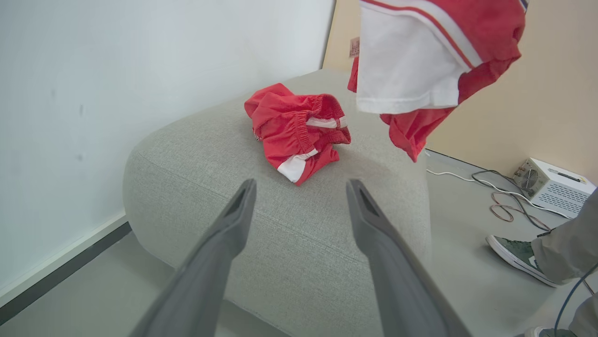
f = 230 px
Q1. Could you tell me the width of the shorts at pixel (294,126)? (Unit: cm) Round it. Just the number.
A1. 15

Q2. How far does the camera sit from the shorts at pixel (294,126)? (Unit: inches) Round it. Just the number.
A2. 13

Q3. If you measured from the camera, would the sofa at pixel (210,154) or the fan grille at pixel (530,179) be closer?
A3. sofa

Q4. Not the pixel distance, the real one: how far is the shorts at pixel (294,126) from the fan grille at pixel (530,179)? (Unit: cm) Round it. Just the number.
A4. 143

